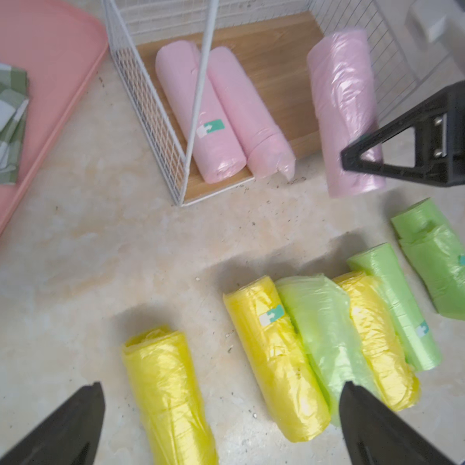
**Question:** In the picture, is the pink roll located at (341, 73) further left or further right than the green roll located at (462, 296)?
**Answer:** Left

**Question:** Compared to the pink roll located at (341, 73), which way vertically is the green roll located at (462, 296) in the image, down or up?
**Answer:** Down

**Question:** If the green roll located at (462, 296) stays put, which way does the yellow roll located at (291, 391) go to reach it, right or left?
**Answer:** Right

